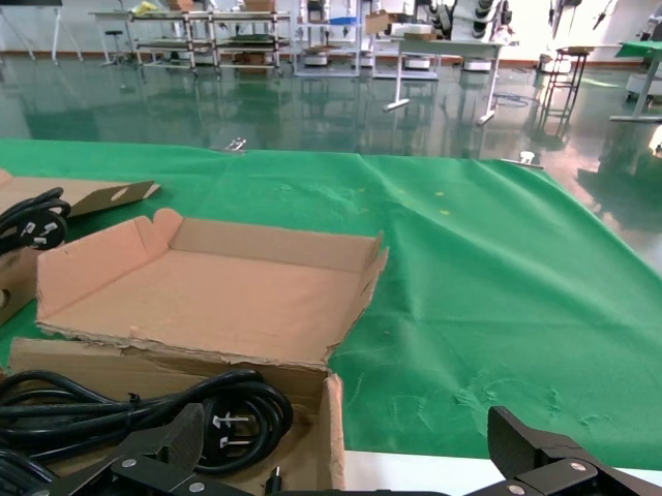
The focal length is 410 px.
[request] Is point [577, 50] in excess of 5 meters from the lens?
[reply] No
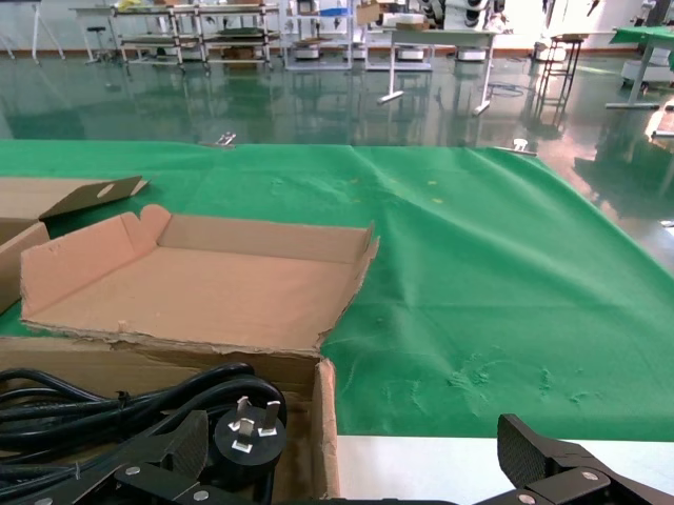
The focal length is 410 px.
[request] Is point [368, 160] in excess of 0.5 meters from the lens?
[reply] Yes
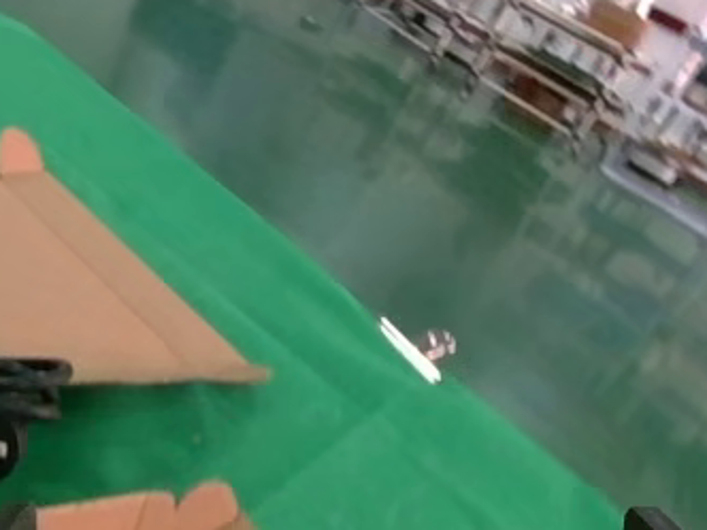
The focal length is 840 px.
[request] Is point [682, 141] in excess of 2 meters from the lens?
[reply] Yes
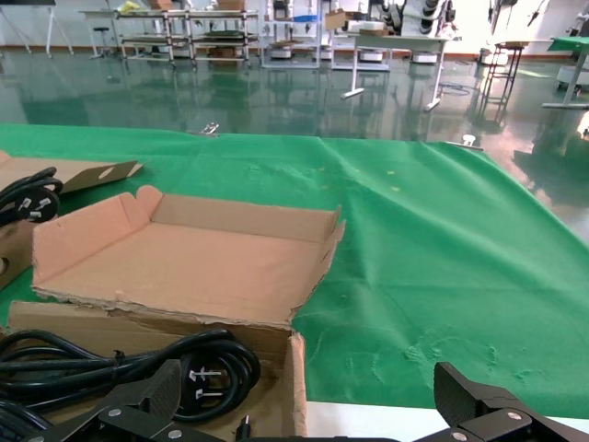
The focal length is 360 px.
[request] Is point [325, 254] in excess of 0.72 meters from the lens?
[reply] No
